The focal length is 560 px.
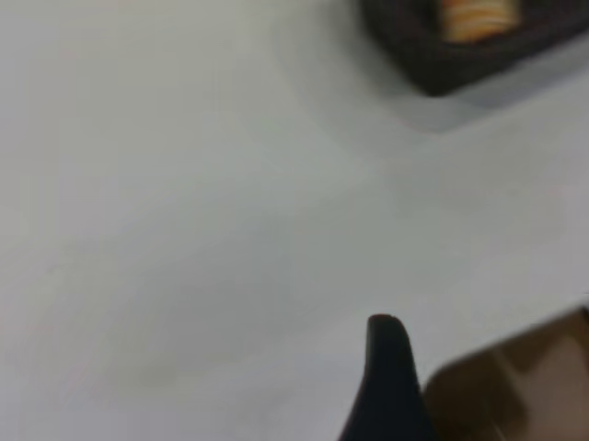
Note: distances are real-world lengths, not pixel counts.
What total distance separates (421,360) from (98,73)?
0.409 m

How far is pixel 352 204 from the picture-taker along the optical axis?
0.491 m

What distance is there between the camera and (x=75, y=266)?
467 mm

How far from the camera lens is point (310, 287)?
0.456m

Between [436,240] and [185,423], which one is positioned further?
[436,240]

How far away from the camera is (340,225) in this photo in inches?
18.95

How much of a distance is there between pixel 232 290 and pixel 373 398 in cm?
37.0

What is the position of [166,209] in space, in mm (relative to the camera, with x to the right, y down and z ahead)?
(-117, -16, 492)

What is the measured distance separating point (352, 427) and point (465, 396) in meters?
0.360

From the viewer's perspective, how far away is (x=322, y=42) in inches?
22.76

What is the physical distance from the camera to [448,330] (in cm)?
43.8

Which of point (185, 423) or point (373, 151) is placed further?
point (373, 151)

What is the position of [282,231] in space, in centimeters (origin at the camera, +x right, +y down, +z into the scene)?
(-1.6, 0.4, 48.0)

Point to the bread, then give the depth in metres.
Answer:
(477,16), 0.575 metres

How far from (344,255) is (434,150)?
0.136m

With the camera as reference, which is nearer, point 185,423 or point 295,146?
point 185,423

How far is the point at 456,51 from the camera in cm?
45.8

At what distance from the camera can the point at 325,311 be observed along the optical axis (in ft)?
1.464
